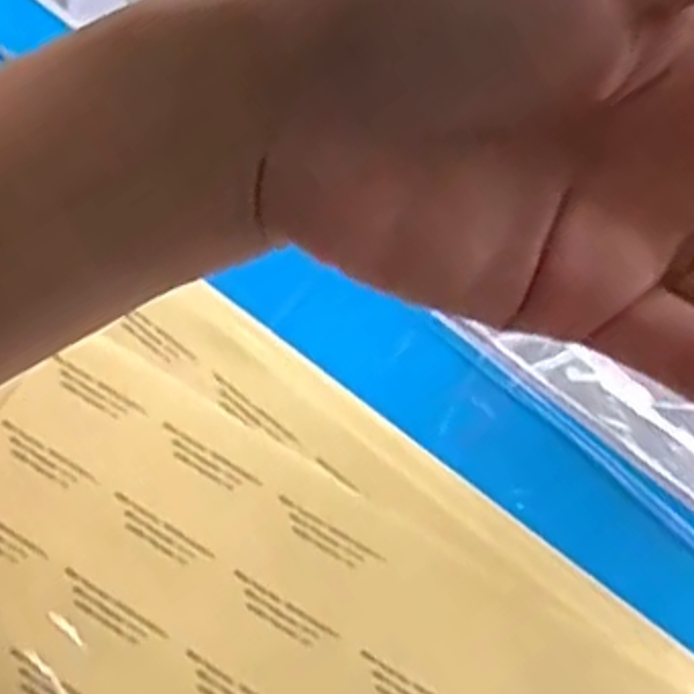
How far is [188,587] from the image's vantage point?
0.302m

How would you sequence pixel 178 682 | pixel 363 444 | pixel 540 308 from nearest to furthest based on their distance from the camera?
1. pixel 540 308
2. pixel 178 682
3. pixel 363 444

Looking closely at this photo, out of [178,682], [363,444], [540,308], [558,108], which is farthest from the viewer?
[363,444]

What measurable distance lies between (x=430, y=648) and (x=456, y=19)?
17.5cm

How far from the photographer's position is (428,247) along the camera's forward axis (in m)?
0.215

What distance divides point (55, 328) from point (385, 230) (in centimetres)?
7.2

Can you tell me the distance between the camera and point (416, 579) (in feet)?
1.020

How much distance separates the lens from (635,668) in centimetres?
30.4

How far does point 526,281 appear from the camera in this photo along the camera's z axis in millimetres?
221

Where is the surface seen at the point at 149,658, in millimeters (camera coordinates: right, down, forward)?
(-49, 77, 294)

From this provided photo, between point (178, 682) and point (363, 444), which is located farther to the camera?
point (363, 444)

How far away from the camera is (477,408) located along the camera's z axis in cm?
33.6

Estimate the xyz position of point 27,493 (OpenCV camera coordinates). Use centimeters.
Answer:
(-8.4, 3.9, 30.5)

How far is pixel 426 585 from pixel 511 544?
2.6cm

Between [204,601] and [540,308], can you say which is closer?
[540,308]

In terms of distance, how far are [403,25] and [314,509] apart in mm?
161

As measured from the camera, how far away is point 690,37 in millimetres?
207

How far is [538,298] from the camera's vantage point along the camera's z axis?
8.81 inches

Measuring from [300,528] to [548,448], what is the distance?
75mm

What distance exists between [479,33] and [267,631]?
172 millimetres

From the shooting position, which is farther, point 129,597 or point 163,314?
point 163,314

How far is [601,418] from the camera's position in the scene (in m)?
0.343

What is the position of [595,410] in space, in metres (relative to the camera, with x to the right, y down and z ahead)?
(0.071, 0.017, 0.344)
